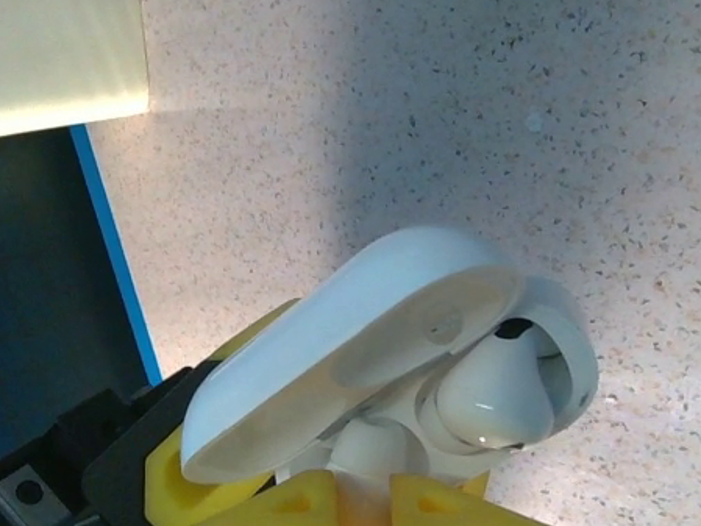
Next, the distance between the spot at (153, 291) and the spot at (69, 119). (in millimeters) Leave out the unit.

180

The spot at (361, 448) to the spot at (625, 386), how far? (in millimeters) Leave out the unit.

191

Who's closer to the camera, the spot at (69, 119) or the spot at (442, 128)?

spot at (442, 128)

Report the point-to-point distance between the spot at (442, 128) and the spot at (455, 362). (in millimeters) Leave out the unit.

206

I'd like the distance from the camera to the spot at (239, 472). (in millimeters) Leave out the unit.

97

